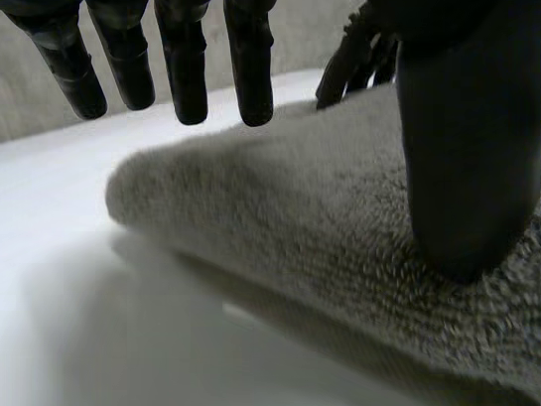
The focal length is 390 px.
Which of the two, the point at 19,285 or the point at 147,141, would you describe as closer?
the point at 19,285

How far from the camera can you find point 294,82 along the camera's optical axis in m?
0.771

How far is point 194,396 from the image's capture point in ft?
0.454

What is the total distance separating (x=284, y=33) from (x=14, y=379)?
2.900ft

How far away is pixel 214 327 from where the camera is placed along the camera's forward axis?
0.561 ft

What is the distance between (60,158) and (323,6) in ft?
2.478

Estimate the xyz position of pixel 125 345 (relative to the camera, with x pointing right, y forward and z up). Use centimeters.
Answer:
(-6.2, 16.1, -6.1)

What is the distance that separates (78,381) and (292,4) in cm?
91.2

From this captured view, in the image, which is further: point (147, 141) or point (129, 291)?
point (147, 141)

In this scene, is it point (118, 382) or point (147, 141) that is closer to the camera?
point (118, 382)

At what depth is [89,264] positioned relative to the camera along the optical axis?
21.8cm

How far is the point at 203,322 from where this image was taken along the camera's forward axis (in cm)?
17.4

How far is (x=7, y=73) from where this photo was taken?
0.569m

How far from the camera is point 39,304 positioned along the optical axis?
7.39 inches

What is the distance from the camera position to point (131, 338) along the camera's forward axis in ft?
0.541

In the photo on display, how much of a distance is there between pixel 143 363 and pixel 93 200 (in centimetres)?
18.9

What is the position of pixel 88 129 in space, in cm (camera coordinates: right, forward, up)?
(-27.7, 58.6, 11.2)
